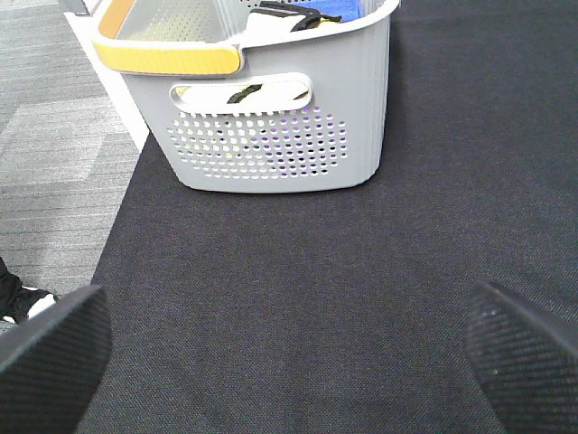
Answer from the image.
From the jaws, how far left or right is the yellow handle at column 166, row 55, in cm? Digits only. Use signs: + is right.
-8.8
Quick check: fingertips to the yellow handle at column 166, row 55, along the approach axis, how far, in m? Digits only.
0.258
